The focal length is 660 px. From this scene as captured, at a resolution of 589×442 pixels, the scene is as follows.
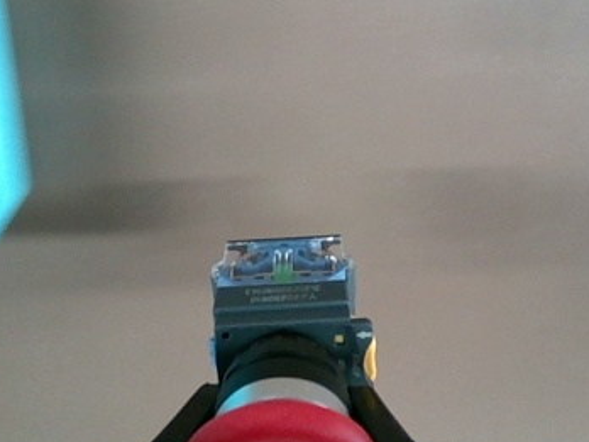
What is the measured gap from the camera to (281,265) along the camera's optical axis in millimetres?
181

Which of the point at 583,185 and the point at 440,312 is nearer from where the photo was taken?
the point at 583,185

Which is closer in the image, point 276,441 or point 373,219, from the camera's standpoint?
point 276,441

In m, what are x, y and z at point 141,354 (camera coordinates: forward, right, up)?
(0.312, -0.070, -0.061)

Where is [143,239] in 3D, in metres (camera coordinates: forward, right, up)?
(0.289, -0.065, -0.008)

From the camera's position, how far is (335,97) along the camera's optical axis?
26.5cm

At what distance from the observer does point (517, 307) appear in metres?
0.31

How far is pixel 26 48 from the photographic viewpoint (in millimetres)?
255

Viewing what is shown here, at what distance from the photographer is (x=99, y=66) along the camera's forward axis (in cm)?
25.9

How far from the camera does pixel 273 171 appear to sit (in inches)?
10.93

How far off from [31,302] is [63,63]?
0.359ft

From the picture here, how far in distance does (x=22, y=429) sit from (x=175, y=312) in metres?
0.10

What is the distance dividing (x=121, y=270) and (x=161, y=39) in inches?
4.06

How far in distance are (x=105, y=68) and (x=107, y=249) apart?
79 millimetres

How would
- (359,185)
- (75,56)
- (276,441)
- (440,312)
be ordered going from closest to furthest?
1. (276,441)
2. (75,56)
3. (359,185)
4. (440,312)

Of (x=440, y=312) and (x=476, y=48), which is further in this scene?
(x=440, y=312)

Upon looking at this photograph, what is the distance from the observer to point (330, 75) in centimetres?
26.1

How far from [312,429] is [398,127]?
16.9cm

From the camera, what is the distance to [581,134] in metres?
0.27

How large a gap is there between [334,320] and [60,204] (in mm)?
164

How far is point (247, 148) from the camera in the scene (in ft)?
0.90

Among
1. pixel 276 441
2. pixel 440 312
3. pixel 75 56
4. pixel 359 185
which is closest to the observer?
pixel 276 441

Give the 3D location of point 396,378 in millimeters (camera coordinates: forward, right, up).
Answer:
(320, 50, -75)
